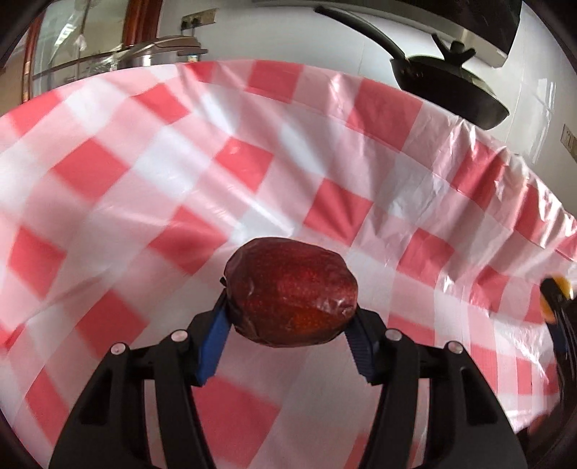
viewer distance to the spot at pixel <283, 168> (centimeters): 23.3
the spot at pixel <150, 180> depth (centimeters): 15.4
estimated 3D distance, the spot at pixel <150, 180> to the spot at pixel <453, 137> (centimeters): 26.5
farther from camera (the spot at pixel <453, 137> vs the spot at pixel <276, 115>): spot at pixel <276, 115>
